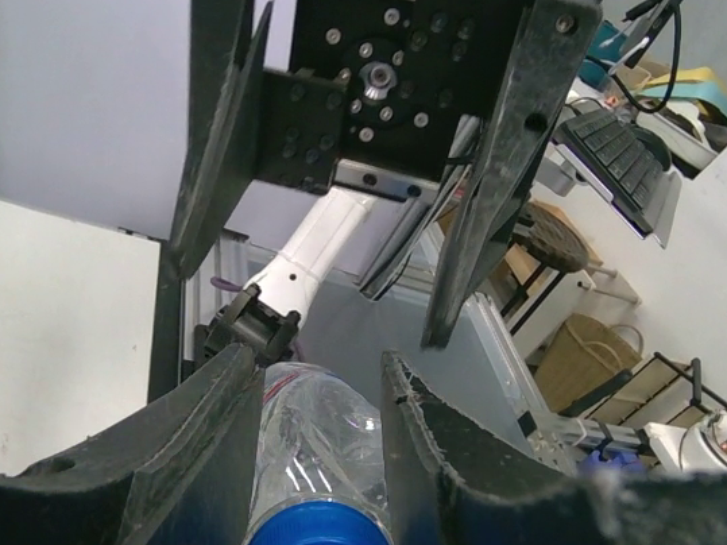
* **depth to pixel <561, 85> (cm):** 19.8
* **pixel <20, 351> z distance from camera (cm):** 56.1
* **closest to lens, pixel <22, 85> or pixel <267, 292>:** pixel <267, 292>
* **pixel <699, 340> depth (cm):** 220.2
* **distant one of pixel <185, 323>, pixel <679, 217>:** pixel <679, 217>
